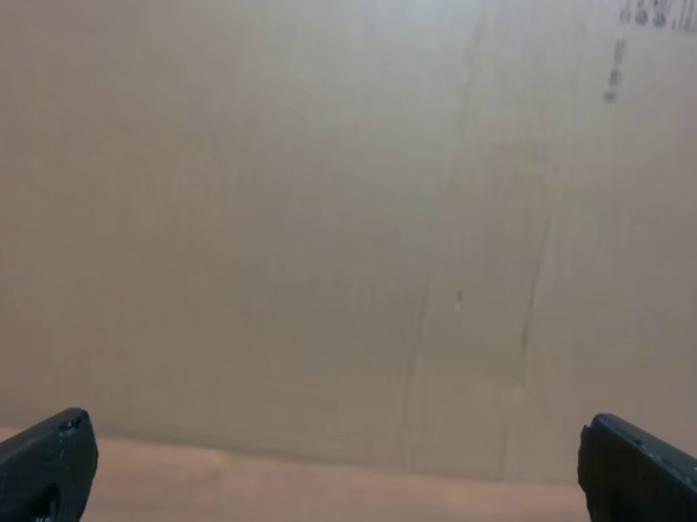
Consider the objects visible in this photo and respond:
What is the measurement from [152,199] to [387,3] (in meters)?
0.369

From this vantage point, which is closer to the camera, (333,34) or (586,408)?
(333,34)

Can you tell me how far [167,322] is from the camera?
61.9 cm

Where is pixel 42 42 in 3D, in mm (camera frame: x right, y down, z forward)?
(-356, -254, 571)

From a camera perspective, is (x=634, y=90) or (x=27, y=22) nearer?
(x=27, y=22)

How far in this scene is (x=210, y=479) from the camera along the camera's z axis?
570 millimetres

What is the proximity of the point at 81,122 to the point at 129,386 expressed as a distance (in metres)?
0.327

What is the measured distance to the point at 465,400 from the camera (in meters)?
0.667

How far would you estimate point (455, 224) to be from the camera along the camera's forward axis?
2.098 feet

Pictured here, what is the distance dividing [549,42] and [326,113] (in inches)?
11.54

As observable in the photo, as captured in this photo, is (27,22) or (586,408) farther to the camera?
(586,408)

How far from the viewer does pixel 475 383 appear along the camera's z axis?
0.666 meters

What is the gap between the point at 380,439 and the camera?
661 millimetres

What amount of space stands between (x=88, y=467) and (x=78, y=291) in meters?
0.585

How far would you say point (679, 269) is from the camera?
67.7 centimetres

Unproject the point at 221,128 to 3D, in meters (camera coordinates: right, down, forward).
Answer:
(-0.153, -0.159, 0.600)

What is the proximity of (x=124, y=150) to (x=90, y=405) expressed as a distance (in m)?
0.320

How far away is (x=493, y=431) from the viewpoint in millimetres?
675

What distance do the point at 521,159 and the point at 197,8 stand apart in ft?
1.428

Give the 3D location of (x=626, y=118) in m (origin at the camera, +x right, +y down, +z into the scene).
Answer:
(0.358, -0.184, 0.647)

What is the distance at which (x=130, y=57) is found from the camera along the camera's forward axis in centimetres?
58.2
